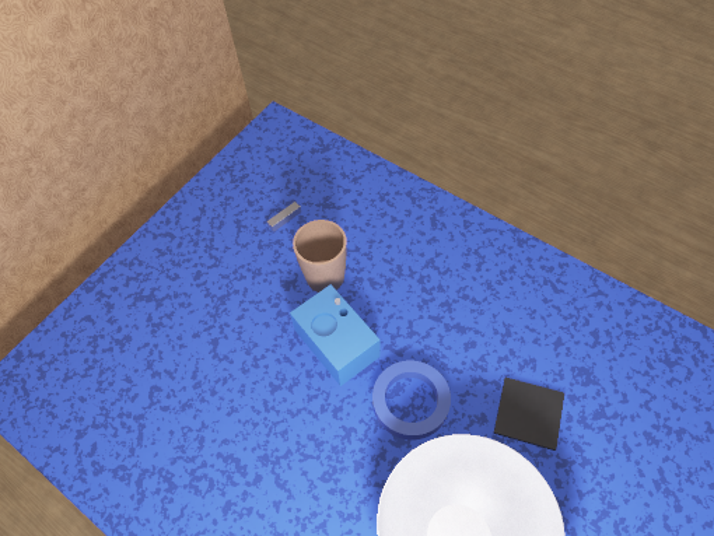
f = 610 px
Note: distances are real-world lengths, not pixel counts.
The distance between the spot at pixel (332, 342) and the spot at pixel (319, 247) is 180 millimeters.
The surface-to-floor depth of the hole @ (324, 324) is 8 millimeters.
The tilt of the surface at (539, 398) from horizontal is 0°.
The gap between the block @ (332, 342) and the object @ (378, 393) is 28 millimeters.
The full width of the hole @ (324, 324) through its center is 39 millimeters.
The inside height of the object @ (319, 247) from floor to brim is 98 millimeters.
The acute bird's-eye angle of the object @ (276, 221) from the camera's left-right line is 41°.
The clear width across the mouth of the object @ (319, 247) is 73 millimeters.
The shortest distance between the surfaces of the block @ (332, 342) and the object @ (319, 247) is 13 millimeters.
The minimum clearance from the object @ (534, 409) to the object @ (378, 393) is 67 millimeters.
